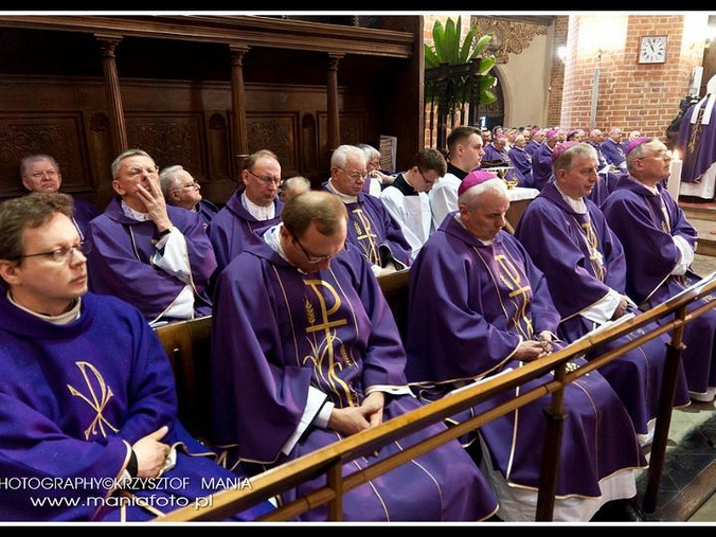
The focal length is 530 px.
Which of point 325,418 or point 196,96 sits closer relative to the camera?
point 325,418

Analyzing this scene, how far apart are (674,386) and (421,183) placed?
2792mm

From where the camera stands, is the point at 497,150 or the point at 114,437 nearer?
the point at 114,437

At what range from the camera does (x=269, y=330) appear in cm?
221

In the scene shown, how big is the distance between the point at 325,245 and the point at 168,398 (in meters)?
0.83

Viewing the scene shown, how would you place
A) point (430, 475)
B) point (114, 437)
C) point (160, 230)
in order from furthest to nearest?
point (160, 230), point (430, 475), point (114, 437)

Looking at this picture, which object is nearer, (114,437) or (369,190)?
(114,437)

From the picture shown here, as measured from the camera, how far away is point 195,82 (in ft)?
17.1

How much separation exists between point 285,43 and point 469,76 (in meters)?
2.62

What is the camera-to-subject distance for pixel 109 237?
3.10 m

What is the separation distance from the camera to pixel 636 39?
36.8ft

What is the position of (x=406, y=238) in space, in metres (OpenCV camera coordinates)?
(0.43, -0.27, 4.78)

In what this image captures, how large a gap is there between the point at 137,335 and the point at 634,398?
8.68ft

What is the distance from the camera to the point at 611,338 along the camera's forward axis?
2.12m

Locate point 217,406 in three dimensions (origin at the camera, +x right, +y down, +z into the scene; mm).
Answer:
(-579, 568, 2191)

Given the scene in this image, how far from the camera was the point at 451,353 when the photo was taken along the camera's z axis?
270 centimetres

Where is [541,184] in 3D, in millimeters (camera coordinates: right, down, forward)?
(3729, -1698, 10789)

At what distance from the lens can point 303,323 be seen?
230 centimetres

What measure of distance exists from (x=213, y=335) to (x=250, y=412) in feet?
1.20

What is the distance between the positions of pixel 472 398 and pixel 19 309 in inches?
57.3

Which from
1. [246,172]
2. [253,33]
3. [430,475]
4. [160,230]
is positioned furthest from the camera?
[253,33]

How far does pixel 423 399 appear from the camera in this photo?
2.66 meters

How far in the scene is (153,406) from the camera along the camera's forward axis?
190 cm
